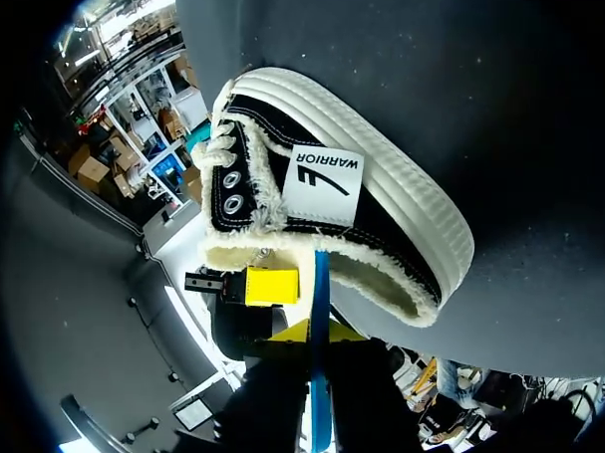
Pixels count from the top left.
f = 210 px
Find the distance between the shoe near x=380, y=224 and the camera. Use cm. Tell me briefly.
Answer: The range from the camera to the shoe near x=380, y=224 is 9 cm.
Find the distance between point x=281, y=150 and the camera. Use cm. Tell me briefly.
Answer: The range from the camera to point x=281, y=150 is 11 cm.
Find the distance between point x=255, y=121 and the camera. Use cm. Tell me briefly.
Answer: The range from the camera to point x=255, y=121 is 12 cm.
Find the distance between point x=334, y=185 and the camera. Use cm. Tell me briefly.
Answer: The range from the camera to point x=334, y=185 is 9 cm.
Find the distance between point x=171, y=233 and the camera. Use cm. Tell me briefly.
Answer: The range from the camera to point x=171, y=233 is 288 cm.
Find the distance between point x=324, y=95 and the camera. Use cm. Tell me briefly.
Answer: The range from the camera to point x=324, y=95 is 11 cm.
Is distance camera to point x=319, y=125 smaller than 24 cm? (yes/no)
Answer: yes
